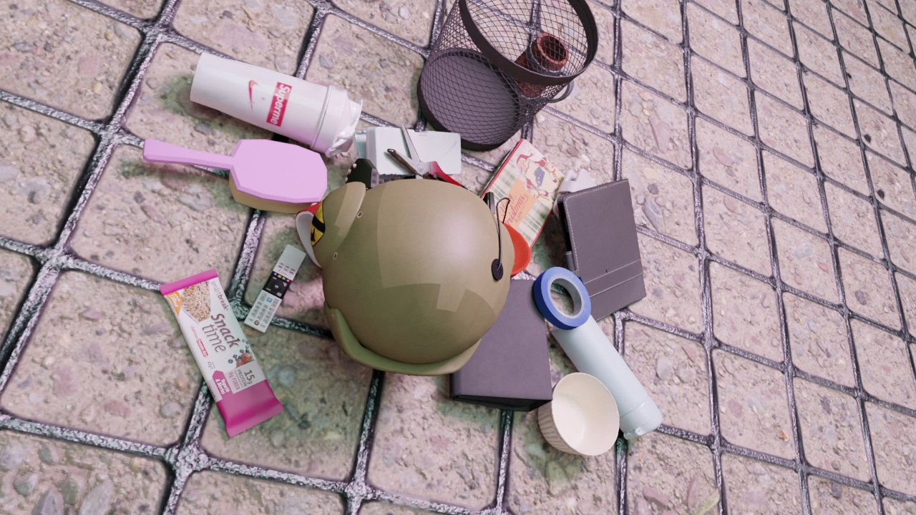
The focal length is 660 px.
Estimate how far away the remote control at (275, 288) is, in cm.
83.8
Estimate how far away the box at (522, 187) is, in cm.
106.1
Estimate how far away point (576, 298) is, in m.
0.942
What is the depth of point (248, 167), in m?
0.839
